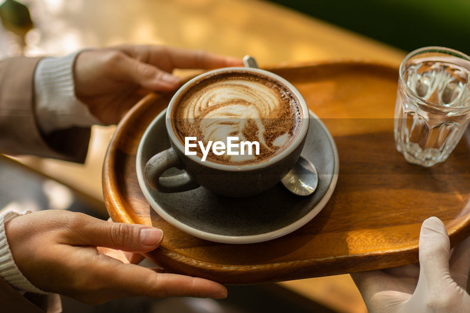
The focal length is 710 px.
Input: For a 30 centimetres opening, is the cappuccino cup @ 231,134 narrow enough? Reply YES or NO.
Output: YES
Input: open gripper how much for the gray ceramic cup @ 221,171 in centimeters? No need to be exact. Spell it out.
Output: eleven centimetres
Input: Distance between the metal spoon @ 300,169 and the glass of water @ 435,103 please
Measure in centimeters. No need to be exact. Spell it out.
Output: twelve centimetres
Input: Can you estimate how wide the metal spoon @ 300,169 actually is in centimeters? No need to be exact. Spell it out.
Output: two centimetres
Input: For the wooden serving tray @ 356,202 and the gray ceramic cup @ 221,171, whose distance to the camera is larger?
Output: the wooden serving tray
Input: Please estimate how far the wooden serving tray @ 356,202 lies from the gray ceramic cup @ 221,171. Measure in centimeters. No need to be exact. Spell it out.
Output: twelve centimetres
